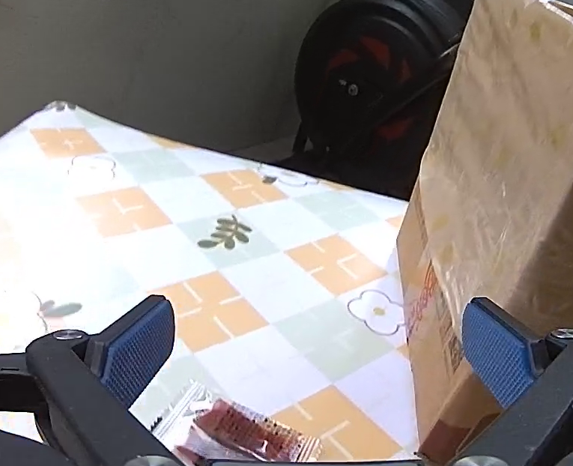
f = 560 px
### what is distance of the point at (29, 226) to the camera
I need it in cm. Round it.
36 cm

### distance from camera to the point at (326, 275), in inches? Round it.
15 in

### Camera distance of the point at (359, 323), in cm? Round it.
36 cm

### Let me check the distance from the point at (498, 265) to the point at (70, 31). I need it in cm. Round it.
99 cm

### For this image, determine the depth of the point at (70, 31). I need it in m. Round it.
0.98 m

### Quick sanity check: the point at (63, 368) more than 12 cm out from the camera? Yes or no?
no

